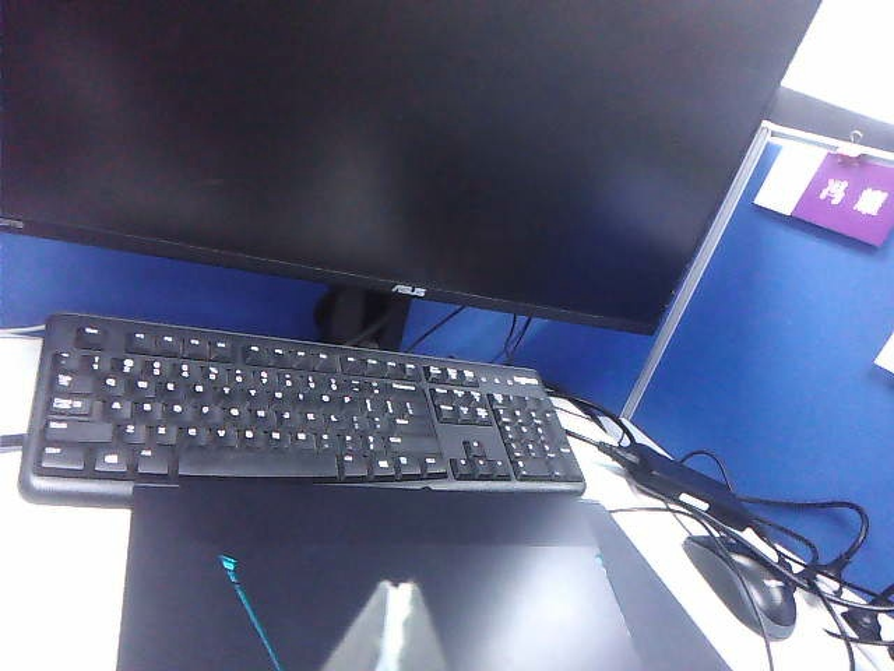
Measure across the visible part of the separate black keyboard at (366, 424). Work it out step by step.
Actual size ≈ 43.1 cm
Edge pixels: (33, 406), (565, 435)
Size in pixels = √((565 - 33)² + (435 - 406)²) = 533 px
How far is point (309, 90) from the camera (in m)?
0.420
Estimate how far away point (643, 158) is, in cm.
56.1
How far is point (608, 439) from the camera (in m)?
0.749
